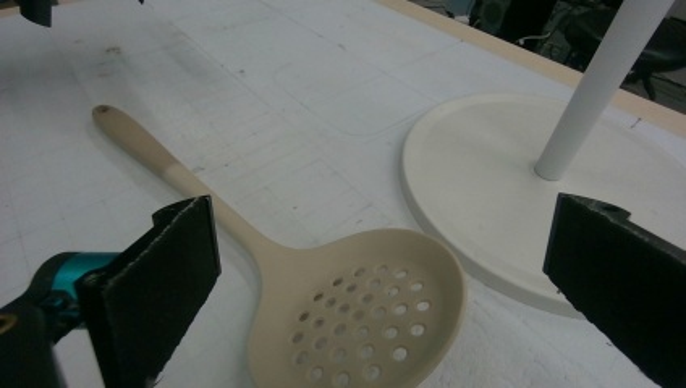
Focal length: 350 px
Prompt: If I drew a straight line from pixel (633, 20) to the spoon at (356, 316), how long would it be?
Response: 7.8 in.

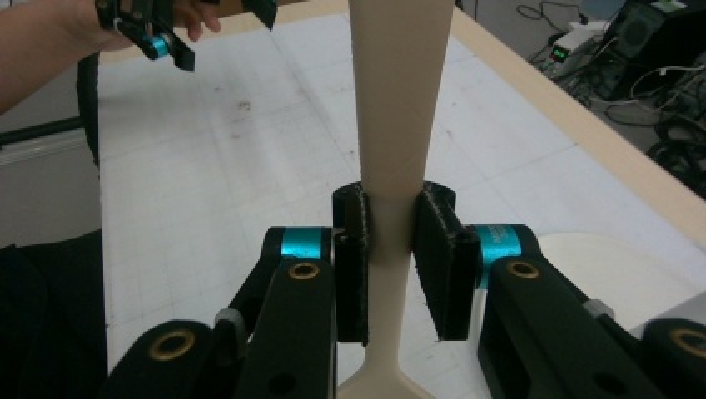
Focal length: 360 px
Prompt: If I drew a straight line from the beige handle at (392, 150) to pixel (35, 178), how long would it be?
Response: 60.3 in.

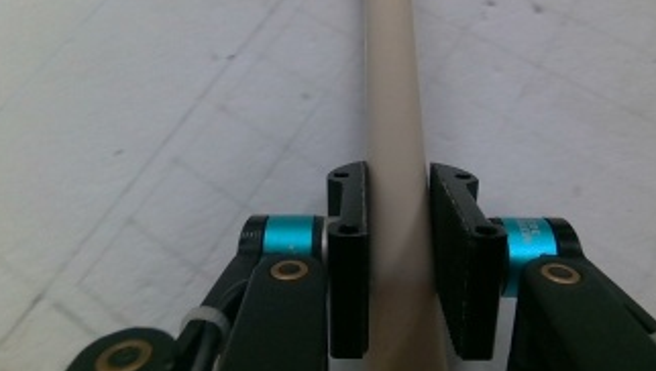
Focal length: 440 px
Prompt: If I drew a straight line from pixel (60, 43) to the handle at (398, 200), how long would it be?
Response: 4.7 in.

